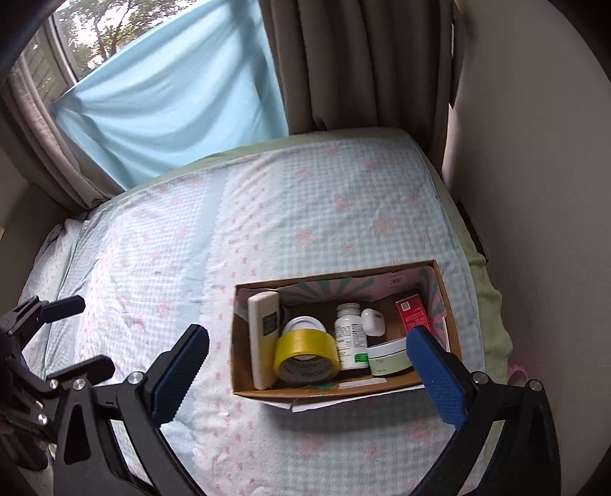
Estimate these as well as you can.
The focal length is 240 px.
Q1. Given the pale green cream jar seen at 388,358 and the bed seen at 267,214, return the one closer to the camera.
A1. pale green cream jar

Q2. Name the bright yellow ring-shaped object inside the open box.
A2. It is a roll of tape.

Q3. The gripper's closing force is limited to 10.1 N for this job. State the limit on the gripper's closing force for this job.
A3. The closing force is limited to 10.1 N.

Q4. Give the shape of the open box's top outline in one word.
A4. Rectangular

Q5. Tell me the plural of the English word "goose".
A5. Geese

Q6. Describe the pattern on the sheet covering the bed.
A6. The sheet has pale blue checks and small pink floral prints.

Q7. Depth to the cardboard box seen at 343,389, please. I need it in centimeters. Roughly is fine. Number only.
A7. 27

